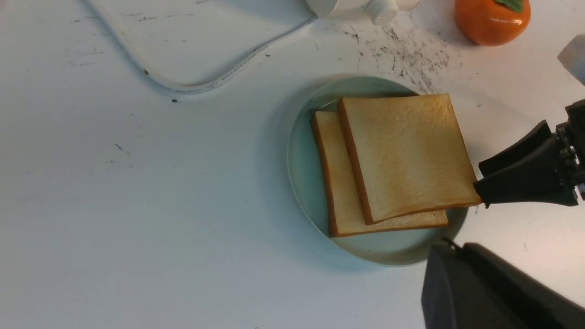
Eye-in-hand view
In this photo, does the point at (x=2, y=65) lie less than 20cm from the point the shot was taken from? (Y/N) N
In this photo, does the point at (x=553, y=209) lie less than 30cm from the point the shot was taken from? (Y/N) N
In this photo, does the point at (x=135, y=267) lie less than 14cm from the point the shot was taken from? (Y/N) N
